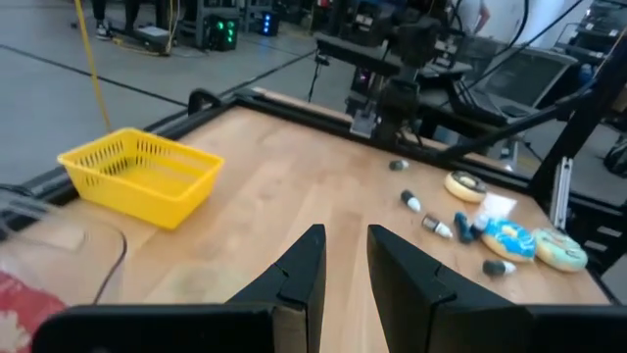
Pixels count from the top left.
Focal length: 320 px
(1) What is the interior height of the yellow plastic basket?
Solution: About 5.4 centimetres.
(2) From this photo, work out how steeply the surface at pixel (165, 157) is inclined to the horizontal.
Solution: About 82°.
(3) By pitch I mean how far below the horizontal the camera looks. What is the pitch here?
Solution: About 30°.
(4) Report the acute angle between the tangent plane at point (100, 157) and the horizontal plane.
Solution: About 78°.
